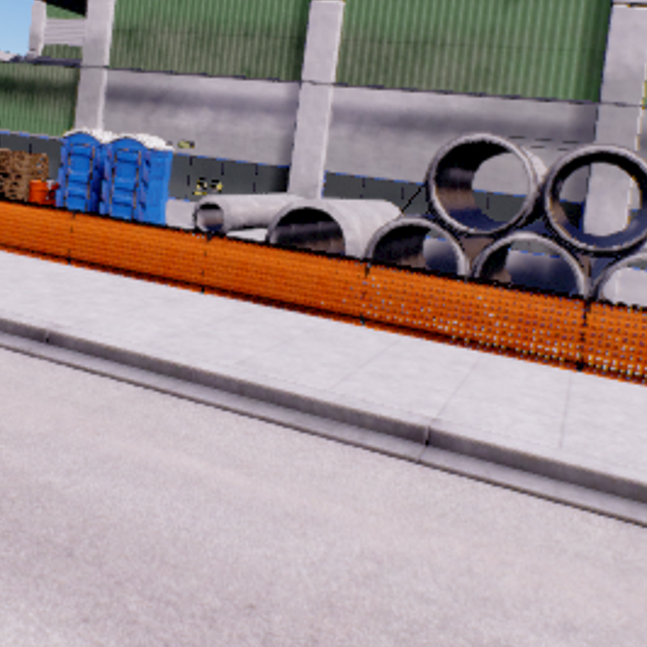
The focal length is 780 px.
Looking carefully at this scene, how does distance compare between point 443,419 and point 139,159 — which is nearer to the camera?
point 443,419

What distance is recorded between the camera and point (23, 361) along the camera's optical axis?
954 cm

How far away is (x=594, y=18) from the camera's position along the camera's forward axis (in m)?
19.9

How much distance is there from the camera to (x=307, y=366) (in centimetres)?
1039

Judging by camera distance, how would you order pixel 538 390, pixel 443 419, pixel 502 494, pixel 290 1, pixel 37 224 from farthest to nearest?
pixel 290 1 > pixel 37 224 > pixel 538 390 > pixel 443 419 > pixel 502 494

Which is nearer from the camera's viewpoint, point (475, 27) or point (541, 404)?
point (541, 404)

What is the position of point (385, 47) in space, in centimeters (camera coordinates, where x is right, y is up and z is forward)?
(175, 792, 2157)

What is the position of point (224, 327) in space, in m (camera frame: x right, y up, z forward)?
(-1.53, 0.01, 11.85)

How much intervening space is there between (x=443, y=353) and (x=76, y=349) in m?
5.46

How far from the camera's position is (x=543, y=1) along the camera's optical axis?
66.1ft

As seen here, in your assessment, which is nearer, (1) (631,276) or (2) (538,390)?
(2) (538,390)

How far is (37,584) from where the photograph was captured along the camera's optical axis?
5164 mm

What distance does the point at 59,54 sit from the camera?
43032 mm

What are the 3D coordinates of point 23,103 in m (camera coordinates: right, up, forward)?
(-10.71, 7.80, 25.70)

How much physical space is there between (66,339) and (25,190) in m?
16.6

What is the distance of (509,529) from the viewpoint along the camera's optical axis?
24.0 ft

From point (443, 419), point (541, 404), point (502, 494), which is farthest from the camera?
point (541, 404)

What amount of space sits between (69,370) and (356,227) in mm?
9059

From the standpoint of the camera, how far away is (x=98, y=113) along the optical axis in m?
24.6

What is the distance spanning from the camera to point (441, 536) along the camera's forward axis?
6921 millimetres

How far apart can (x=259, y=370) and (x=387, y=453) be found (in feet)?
6.82

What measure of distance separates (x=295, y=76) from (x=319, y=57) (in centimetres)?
99

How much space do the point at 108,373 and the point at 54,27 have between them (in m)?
40.4
